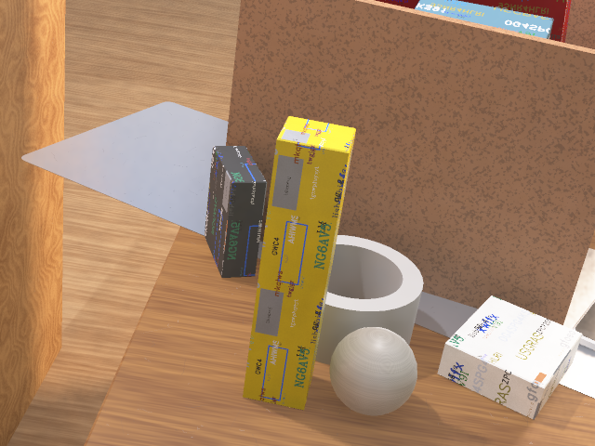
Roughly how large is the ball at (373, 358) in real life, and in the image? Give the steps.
Actual size: about 5.5 cm
Opposite edges: (373, 327), (373, 414)
Size in the image = 414 - 327 = 87 px
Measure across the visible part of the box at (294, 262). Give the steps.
Actual size: about 4.2 cm
Opposite edges: (261, 256), (331, 269)
Size in the image = sqrt((331 - 261)^2 + (269 - 256)^2) = 71 px
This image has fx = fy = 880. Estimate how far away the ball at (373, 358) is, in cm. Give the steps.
Distance = focal length * actual size / size in the image = 880 * 5.5 / 87 = 55.6 cm
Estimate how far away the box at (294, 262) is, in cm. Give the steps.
Distance = focal length * actual size / size in the image = 880 * 4.2 / 71 = 52.1 cm
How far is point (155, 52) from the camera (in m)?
3.292
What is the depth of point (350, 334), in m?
0.564
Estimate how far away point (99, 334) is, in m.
1.702
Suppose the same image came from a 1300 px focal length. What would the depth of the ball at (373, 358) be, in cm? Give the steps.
Distance = focal length * actual size / size in the image = 1300 * 5.5 / 87 = 82.2 cm
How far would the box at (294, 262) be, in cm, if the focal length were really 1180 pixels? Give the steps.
Distance = focal length * actual size / size in the image = 1180 * 4.2 / 71 = 69.8 cm
